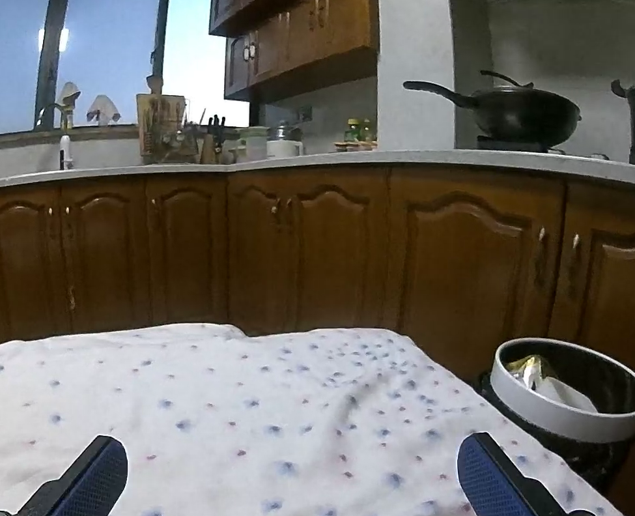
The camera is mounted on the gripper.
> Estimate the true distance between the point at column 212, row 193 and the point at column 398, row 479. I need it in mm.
1558 mm
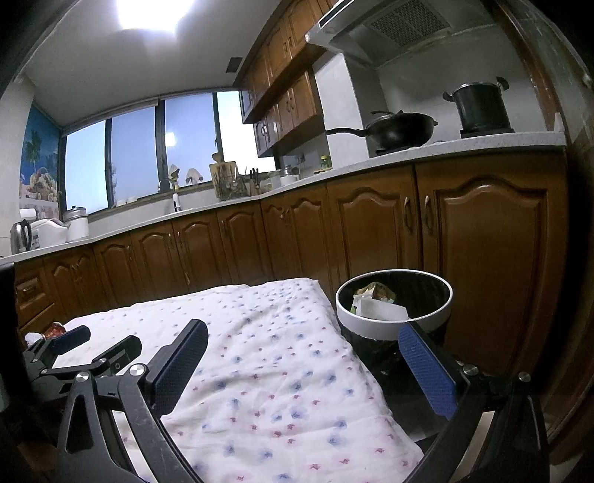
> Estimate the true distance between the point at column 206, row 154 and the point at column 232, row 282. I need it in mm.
1421 mm
